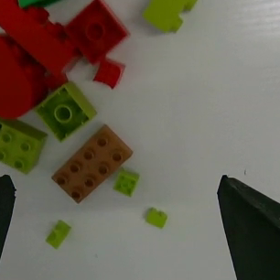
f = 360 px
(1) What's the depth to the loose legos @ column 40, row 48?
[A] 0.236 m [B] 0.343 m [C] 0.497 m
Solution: A
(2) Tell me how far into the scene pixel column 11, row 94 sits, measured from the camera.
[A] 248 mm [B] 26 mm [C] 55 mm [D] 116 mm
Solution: A
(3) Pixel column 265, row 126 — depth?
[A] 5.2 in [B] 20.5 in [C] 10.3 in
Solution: C
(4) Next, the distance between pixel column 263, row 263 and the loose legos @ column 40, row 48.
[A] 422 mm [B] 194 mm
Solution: B
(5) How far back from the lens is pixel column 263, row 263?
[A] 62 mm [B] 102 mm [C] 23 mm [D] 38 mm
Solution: B
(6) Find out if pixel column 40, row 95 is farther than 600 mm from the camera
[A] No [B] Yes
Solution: A
